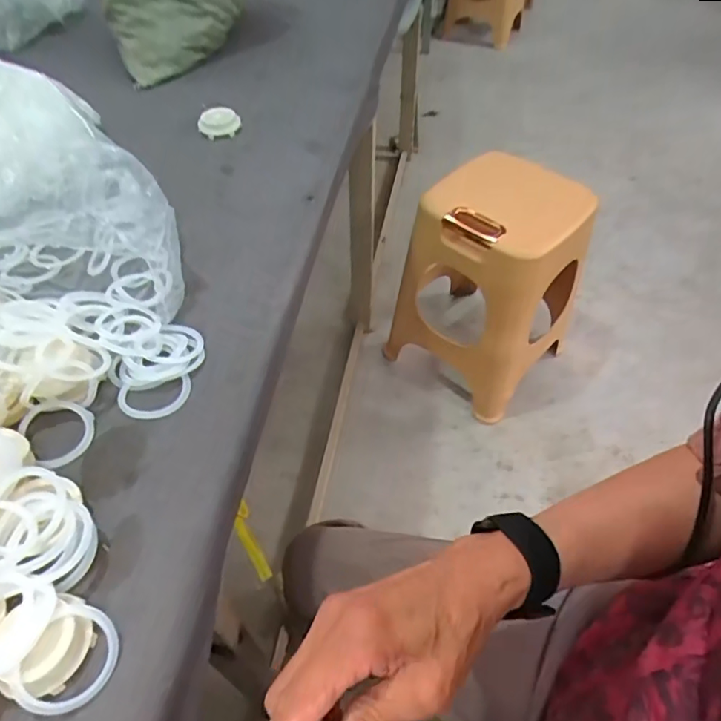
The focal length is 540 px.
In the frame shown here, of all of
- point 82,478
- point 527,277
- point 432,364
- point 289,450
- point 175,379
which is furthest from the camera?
point 432,364

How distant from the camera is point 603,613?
413 mm

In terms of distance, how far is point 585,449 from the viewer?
1246mm

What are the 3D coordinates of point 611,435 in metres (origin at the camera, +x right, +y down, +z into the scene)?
(0.595, 0.178, 1.269)

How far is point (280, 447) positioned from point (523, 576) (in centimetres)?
96.2

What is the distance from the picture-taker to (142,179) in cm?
59.5

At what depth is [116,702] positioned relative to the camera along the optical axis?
0.318 metres

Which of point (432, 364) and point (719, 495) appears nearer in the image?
point (719, 495)

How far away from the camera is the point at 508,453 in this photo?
4.069ft

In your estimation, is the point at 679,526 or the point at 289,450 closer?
the point at 679,526

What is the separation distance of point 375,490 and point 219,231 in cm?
77.6

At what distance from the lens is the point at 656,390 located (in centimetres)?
141.5

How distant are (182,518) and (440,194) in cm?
86.7

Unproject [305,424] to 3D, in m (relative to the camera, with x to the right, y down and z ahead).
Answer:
(-0.130, 0.153, 1.278)

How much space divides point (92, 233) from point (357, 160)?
0.625 meters

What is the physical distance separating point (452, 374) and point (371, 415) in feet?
0.748

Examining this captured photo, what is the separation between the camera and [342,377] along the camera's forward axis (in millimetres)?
1407

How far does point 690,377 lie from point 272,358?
53.40 inches

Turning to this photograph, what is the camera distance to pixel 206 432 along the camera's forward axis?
439 mm

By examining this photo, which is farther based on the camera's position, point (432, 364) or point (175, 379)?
point (432, 364)

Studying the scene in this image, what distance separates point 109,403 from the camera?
0.461 metres

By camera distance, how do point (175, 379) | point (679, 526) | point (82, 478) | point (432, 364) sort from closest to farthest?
point (679, 526) < point (82, 478) < point (175, 379) < point (432, 364)

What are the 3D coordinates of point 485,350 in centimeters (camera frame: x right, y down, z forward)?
(29.0, -2.3, 124.2)
